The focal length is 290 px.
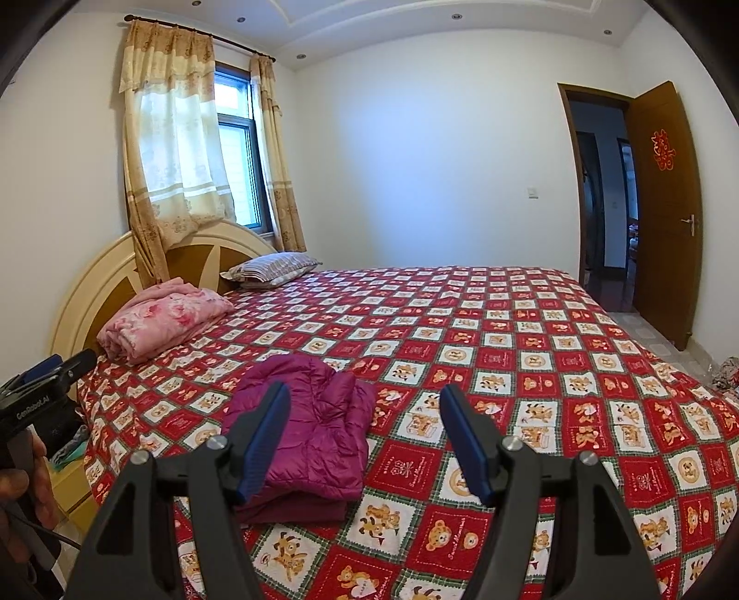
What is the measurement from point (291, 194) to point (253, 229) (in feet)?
1.405

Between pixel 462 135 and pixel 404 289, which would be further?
pixel 462 135

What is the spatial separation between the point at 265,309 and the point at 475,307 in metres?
0.872

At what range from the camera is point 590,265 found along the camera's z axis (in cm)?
296.7

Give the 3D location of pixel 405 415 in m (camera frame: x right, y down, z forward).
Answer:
(0.079, 0.178, 0.477)

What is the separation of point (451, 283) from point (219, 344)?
0.987 meters

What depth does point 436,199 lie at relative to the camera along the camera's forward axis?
2.202 metres

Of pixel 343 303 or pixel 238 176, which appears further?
pixel 238 176

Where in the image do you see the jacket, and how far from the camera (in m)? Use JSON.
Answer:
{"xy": [313, 415], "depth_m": 0.404}

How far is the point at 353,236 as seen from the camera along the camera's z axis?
2.580 meters

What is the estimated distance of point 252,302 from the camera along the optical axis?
1378mm

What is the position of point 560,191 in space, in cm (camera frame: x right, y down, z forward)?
(165.7, -102.5, 176.5)

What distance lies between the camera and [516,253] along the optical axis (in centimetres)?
210.4

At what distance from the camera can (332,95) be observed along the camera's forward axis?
6.961ft

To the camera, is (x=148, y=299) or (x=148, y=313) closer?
(x=148, y=313)

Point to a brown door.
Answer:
(664, 208)

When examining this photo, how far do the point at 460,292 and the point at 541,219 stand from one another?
1.546 metres

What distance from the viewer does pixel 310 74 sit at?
2.091 m

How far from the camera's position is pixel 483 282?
3.930ft
